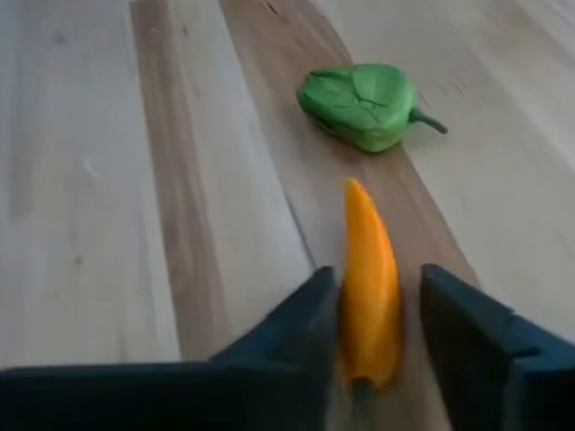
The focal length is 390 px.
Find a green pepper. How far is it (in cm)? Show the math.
Pixel: (363, 107)
Edge pixels: (363, 64), (378, 152)
Size in the image = √((378 - 363)² + (152 - 64)²) = 89 px
True size ≈ 2.8 cm
Depth = focal length × true size / size in the image = 390 × 2.8 / 89 = 12.3 cm
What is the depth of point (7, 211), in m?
0.138
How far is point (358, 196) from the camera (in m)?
0.106
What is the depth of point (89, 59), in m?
0.171
